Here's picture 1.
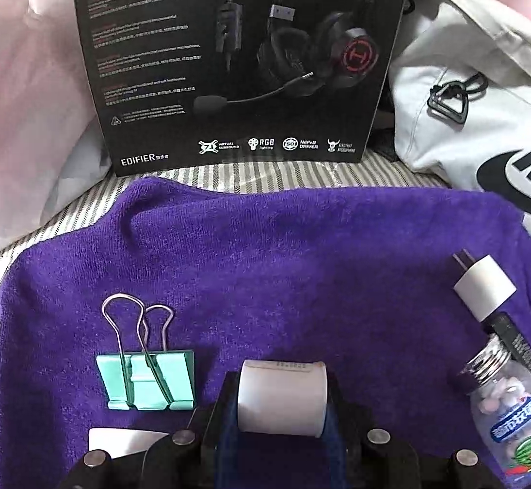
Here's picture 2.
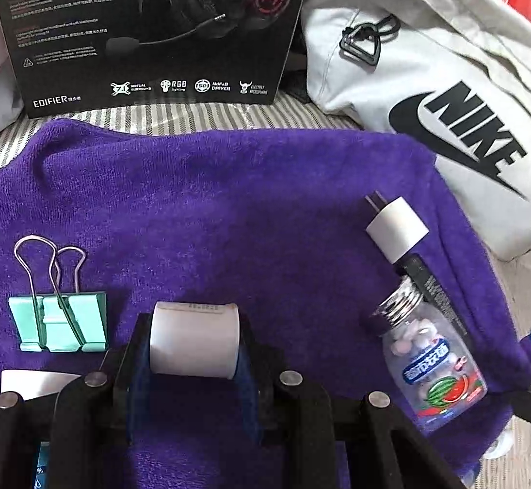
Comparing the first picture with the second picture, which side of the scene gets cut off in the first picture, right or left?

right

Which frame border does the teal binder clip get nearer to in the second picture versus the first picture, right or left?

left

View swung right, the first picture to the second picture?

yes

